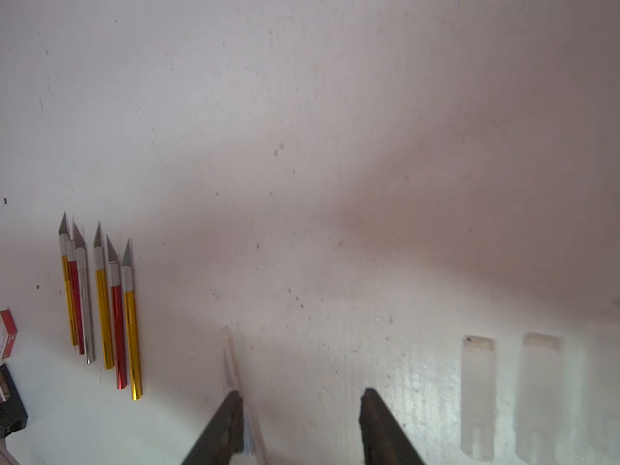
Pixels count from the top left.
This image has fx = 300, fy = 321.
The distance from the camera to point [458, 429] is 13.7 cm.
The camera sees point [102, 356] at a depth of 30.4 cm.
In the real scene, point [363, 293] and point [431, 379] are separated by 4.9 cm, point to point.
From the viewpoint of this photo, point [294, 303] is 17.7 cm away.
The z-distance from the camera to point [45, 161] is 33.6 cm.
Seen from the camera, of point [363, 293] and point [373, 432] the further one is point [363, 293].
